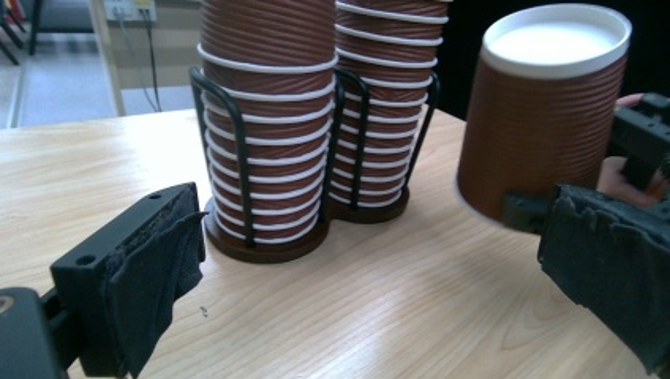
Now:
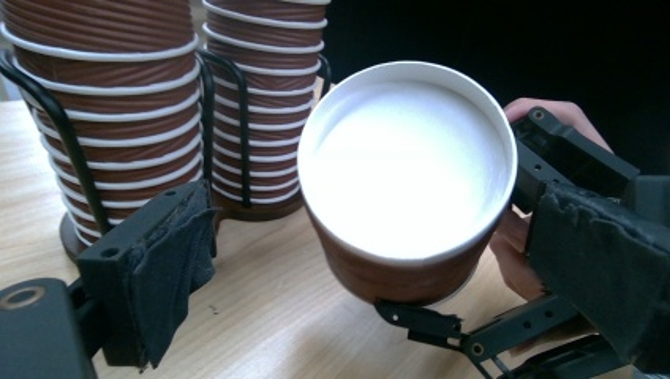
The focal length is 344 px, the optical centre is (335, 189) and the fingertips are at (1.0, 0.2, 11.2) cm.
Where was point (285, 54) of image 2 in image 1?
[404, 68]
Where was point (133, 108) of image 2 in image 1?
[288, 112]
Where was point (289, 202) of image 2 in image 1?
[392, 208]
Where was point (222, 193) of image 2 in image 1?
[331, 196]
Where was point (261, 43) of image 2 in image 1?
[386, 59]
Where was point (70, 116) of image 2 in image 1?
[243, 118]
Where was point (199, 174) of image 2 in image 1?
[321, 176]
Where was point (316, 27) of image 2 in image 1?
[433, 44]
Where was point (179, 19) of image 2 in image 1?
[330, 38]
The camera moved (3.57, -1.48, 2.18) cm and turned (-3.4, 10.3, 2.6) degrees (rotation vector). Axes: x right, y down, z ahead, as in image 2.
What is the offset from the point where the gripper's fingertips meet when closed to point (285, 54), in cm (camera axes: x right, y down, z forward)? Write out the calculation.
Same point in image 1: (404, 68)
Lens distortion: small
With the camera's turn undone = (404, 68) rotated by (3.4, -10.3, -2.6) degrees = (336, 45)
Shift in x = 336 - 285 = 51 px
Pixels from centre = 336 - 335 = 1 px
Depth = (focal length * move right - pixels from centre * move ahead) / shift = (344 * 3.57 - 1 * 2.18) / 51 = (1228.08 - 2.18) / 51 = 1225.9 / 51 = 24.0 cm
Right of the camera = (x - centre x) * depth / focal length = (285 - 335) * 24.0 / 344 = -3.5 cm
Down from the camera = (y - centre y) * depth / focal length = (54 - 189) * 24.0 / 344 = -9.4 cm
From the fingertips = (right, down, depth) - fingertips = (-3.5, -9.4, 24.0) - (1.0, 0.2, 11.2) = (-4.5, -9.6, 12.8) cm
Between the fingers? no
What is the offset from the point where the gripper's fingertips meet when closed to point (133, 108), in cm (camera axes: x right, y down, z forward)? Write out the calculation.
Same point in image 1: (288, 112)
Lens distortion: small
With the camera's turn undone = (288, 112) rotated by (3.4, -10.3, -2.6) degrees = (217, 90)
Shift in x = 217 - 133 = 84 px
Pixels from centre = 217 - 335 = -118 px
Depth = (focal length * move right - pixels from centre * move ahead) / shift = (344 * 3.57 - (-118) * 2.18) / 84 = (1228.08 - (-257.24)) / 84 = 1485.32 / 84 = 17.7 cm
Right of the camera = (x - centre x) * depth / focal length = (133 - 335) * 17.7 / 344 = -10.4 cm
Down from the camera = (y - centre y) * depth / focal length = (108 - 189) * 17.7 / 344 = -4.2 cm
From the fingertips = (right, down, depth) - fingertips = (-10.4, -4.2, 17.7) - (1.0, 0.2, 11.2) = (-11.4, -4.4, 6.5) cm
Between the fingers? no
